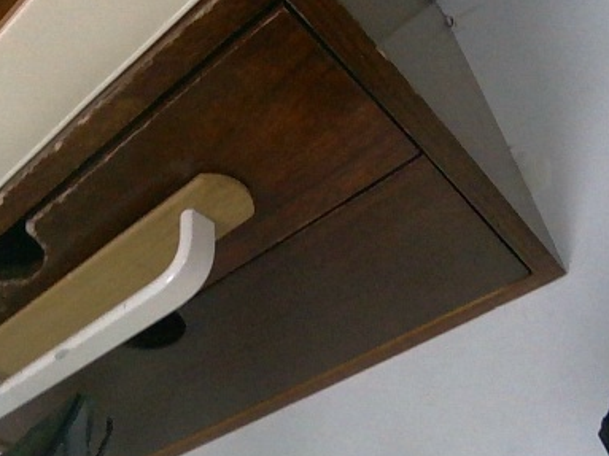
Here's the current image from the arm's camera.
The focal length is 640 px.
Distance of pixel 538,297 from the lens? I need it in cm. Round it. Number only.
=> 31
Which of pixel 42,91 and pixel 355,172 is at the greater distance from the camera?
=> pixel 355,172
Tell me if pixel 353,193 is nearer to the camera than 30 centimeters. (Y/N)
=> Y.
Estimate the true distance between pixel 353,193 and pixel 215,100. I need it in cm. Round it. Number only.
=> 7
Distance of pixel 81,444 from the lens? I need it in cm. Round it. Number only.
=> 9
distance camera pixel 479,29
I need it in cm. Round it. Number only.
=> 44
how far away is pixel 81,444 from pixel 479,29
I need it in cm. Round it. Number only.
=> 41
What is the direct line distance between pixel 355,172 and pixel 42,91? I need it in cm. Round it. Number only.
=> 11
